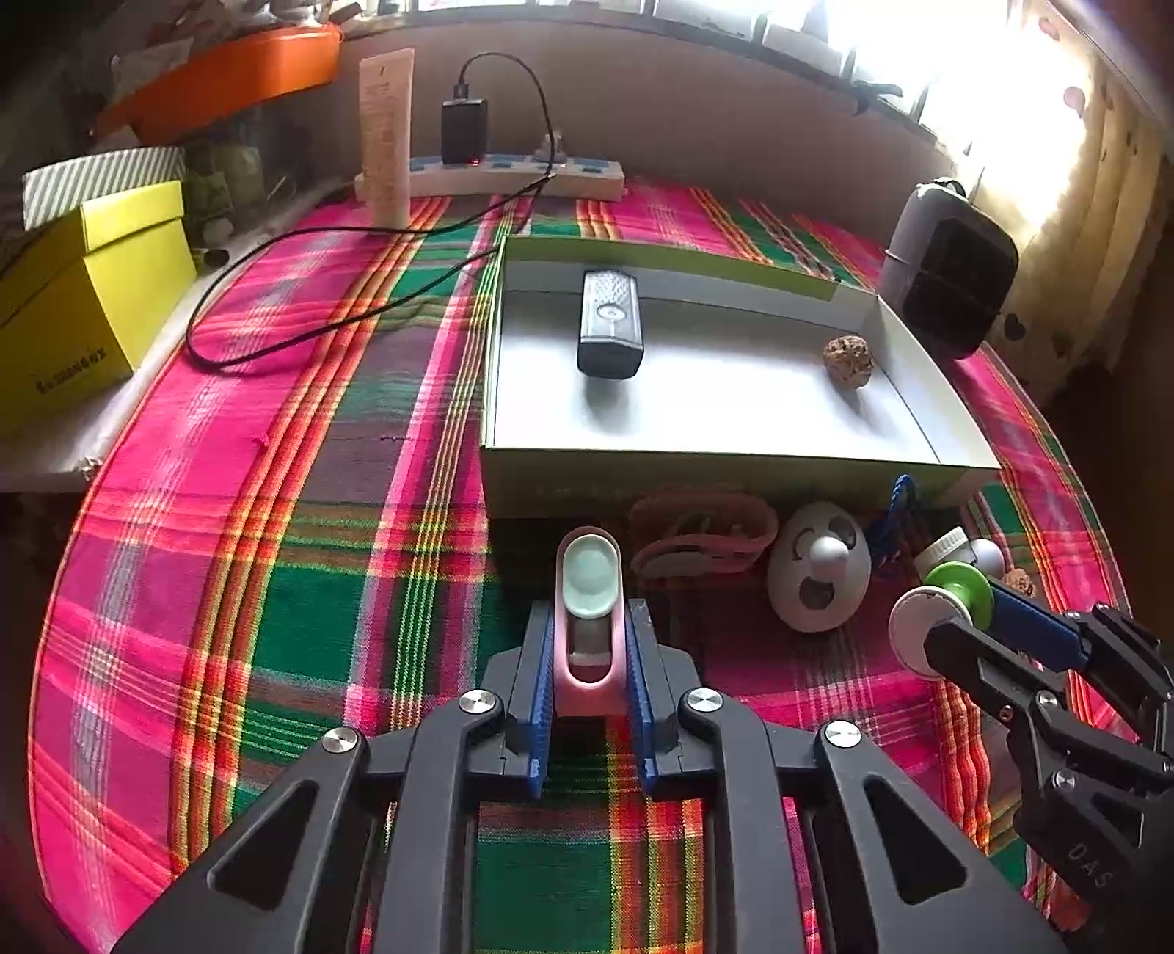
- Between the cream tube at x=381, y=144 and the pink clip at x=588, y=684, how far is it?
1) 0.18 meters
2) 0.34 meters
- 2
- Guess how far the cream tube is from the lens.
1) 0.94 meters
2) 0.45 meters
3) 1.95 meters
4) 0.22 meters
- 4
- Depth estimate for the pink clip at x=588, y=684, please.
1) 0.10 meters
2) 0.20 meters
3) 0.05 meters
4) 0.03 meters
- 1
